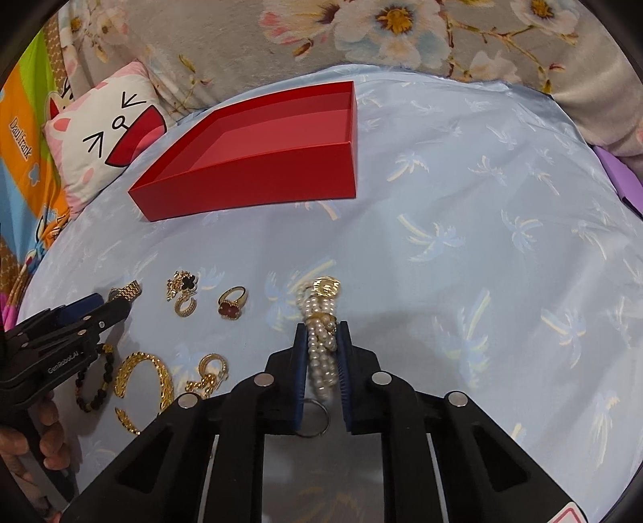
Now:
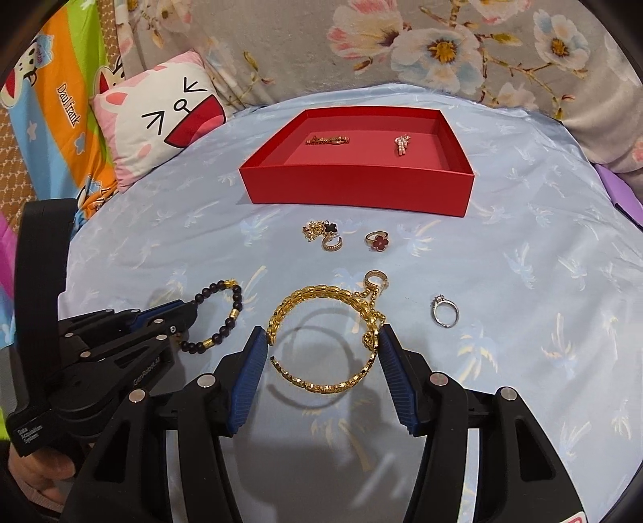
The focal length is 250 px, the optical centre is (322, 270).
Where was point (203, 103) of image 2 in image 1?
[142, 116]
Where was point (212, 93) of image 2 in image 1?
[152, 104]
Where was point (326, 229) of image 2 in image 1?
[184, 285]
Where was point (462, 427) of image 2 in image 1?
on the gripper
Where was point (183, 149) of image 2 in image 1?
[125, 168]
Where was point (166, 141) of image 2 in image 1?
[107, 163]
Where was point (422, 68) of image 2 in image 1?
[373, 44]
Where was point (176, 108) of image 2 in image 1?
[114, 126]
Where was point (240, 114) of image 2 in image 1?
[183, 120]
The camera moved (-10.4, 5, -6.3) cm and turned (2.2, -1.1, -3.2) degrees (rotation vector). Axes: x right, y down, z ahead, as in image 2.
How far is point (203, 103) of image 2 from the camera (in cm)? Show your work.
In image 1: (142, 116)
Lens distortion: too large to triangulate
Depth ≈ 49.2 cm
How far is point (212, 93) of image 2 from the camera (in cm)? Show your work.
In image 1: (152, 104)
Lens distortion: too large to triangulate
Depth ≈ 50.8 cm
